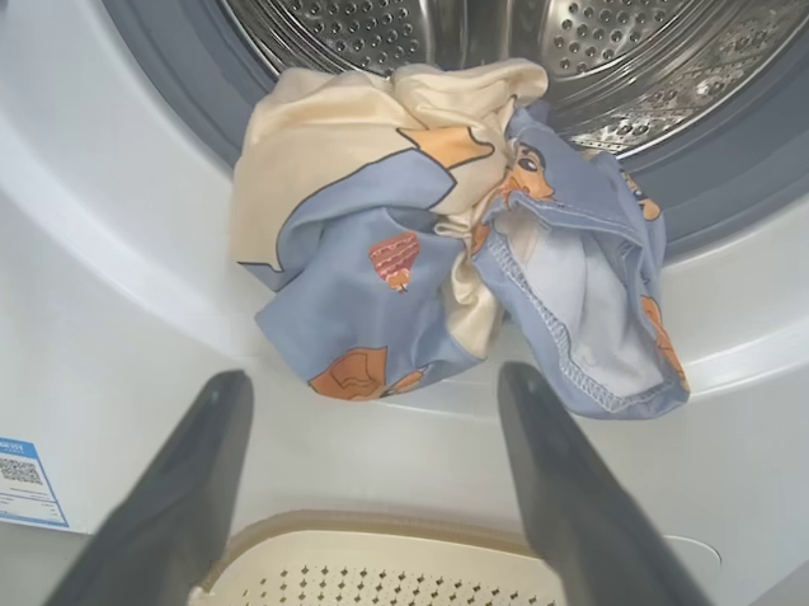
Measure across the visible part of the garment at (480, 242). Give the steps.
Physical size ≈ 19.0 cm
Opposite edges: (231, 254), (662, 234)
Size in pixels = √((662 − 231)² + (254 − 234)²) = 431 px
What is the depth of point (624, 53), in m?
0.586
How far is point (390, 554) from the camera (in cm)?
41.9
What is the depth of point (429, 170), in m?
0.235
